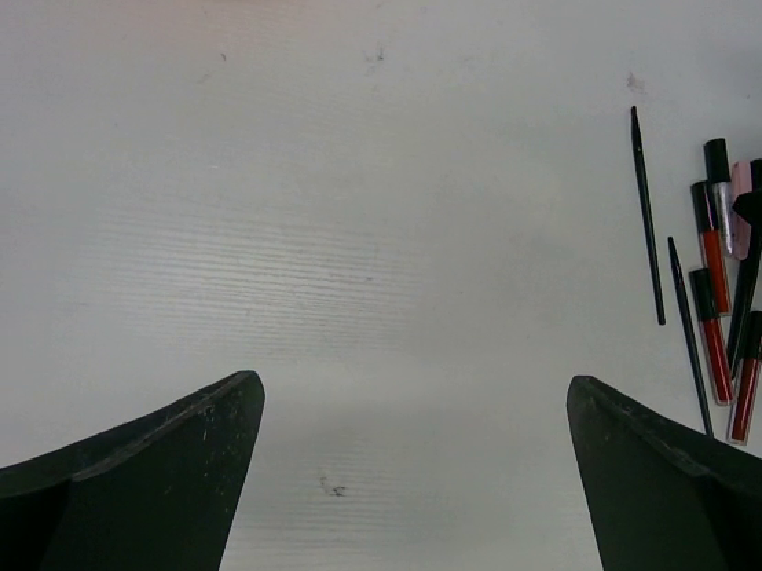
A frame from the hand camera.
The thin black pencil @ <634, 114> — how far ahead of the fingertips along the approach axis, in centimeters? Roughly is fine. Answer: 29 centimeters
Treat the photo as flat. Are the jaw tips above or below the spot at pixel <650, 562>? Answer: above
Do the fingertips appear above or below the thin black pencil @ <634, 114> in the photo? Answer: below
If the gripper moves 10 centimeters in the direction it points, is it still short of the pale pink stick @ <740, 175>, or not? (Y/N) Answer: Y
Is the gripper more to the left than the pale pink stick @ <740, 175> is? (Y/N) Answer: Y
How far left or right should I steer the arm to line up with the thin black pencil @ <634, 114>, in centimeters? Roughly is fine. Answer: right 15 centimeters
